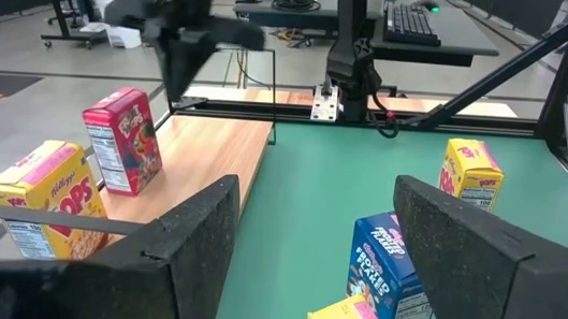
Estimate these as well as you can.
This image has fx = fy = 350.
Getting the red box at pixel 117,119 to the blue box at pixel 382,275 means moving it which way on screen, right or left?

right

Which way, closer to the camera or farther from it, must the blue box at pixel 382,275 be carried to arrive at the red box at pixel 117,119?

farther

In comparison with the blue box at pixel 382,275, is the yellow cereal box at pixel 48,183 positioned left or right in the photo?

left

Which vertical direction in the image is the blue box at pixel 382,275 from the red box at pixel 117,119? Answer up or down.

down

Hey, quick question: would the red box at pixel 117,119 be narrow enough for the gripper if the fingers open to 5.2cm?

no

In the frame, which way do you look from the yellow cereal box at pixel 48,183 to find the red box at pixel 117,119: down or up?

up

